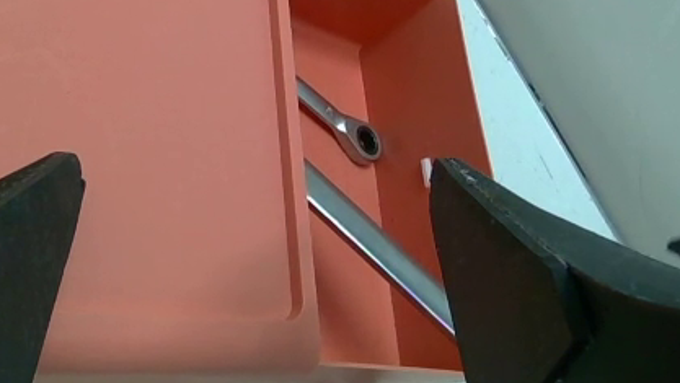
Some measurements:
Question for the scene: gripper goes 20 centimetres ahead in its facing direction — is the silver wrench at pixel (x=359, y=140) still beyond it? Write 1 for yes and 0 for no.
0
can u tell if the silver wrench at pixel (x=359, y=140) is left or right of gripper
For the silver wrench at pixel (x=359, y=140), it's right.
